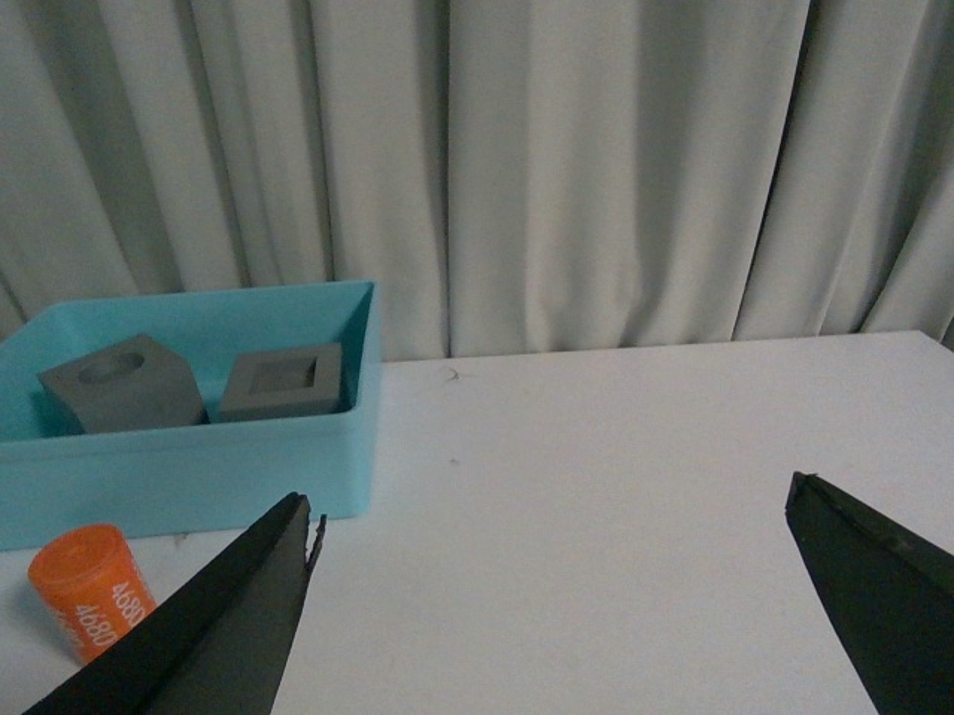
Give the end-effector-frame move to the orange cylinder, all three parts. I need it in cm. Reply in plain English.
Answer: Looks like 21.9cm to the left, 18.5cm down and 13.9cm forward.
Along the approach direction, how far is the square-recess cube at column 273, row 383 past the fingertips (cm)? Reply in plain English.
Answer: 32.5cm more.
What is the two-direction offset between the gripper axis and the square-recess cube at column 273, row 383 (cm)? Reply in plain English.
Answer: The sideways and vertical offset from the gripper's axis to the square-recess cube at column 273, row 383 is 17.2cm to the left and 18.0cm down.
